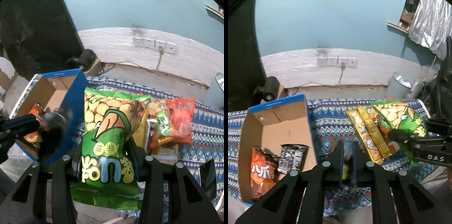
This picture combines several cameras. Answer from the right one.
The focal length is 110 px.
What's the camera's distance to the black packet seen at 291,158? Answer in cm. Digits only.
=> 26.2
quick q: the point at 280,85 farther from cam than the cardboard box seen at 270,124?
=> Yes.
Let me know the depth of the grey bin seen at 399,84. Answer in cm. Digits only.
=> 81.2
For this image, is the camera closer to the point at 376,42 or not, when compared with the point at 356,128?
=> No.
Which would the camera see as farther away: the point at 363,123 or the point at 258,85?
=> point at 258,85
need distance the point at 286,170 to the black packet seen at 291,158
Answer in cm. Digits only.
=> 4.0
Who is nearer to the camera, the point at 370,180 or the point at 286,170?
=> point at 370,180
